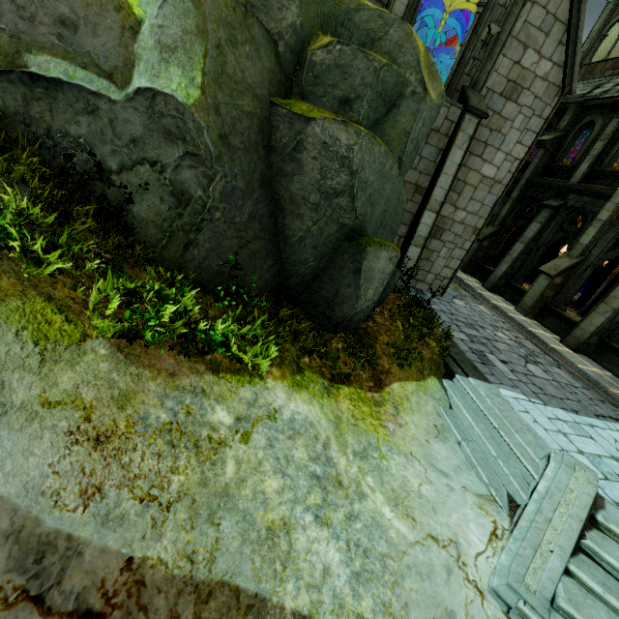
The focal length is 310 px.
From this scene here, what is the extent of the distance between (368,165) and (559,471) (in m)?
6.17

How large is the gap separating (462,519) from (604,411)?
675 centimetres

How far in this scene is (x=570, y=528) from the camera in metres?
4.40

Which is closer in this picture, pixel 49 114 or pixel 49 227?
pixel 49 227

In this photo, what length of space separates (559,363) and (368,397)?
846cm

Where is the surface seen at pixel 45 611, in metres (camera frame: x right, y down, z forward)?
(-1.96, 2.25, 2.30)

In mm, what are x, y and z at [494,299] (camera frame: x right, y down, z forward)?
(8715, -478, 14562)

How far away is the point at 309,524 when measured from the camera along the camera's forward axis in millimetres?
3844

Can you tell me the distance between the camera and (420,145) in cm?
780

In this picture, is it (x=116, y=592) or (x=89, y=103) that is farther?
(x=89, y=103)

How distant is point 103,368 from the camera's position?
3555 mm

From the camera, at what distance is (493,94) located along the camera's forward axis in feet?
31.5

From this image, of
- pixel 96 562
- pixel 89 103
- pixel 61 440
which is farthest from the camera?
pixel 89 103

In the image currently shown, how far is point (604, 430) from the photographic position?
737cm

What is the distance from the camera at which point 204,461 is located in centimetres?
366

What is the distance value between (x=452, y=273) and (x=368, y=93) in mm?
8414

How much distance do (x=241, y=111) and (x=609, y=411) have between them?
11.7 meters

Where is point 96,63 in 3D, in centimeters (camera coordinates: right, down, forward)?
(-306, -353, 444)

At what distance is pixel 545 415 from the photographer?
702 centimetres

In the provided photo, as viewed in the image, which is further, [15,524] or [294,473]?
[294,473]

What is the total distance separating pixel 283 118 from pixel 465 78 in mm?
7196

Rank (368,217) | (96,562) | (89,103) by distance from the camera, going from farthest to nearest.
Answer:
(368,217) > (89,103) > (96,562)

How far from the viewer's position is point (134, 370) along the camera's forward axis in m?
3.79
